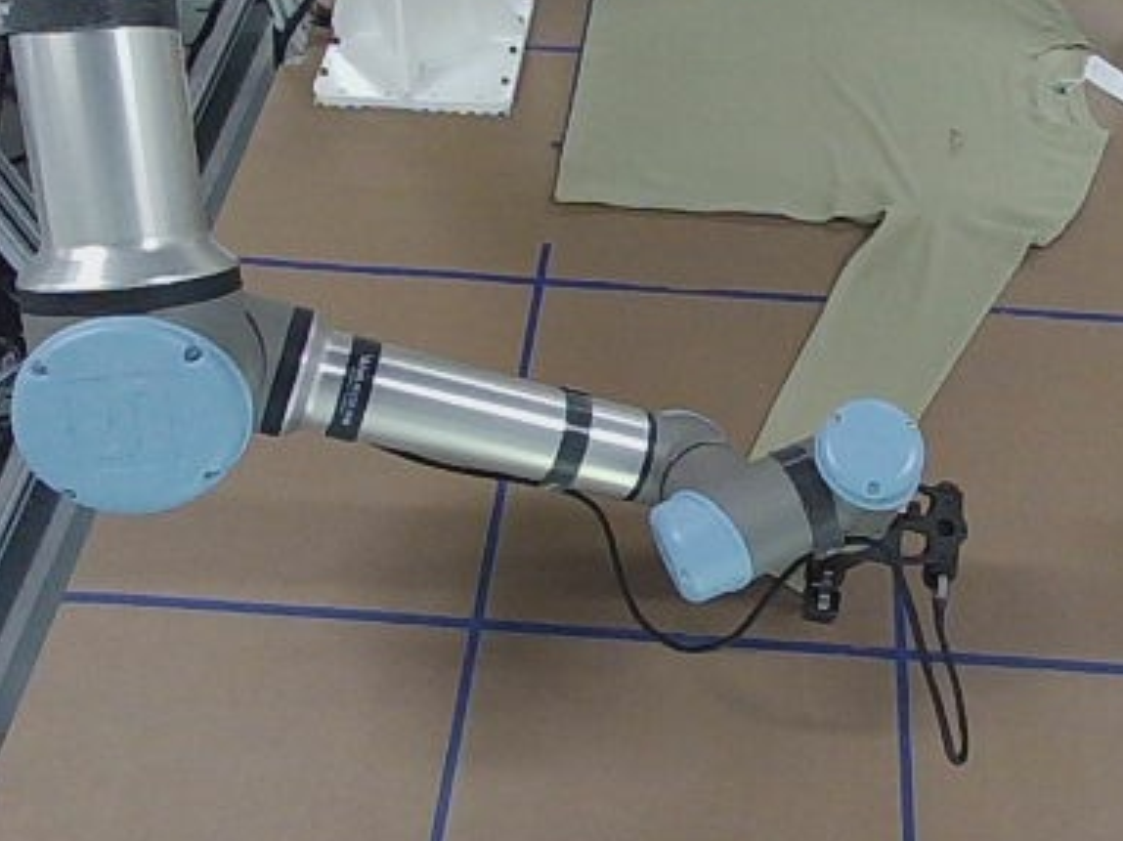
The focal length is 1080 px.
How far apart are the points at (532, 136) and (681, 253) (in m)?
0.273
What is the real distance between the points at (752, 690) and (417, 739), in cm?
30.2
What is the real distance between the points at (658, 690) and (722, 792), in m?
0.104
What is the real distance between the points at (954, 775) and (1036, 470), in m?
0.323
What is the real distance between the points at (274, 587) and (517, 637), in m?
0.242
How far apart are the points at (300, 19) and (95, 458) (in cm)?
99.3
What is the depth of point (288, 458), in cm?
111.9
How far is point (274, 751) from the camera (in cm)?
95.6
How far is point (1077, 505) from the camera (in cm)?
109.1
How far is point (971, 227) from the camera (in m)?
1.292
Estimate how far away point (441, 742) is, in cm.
95.9
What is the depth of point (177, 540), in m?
1.065
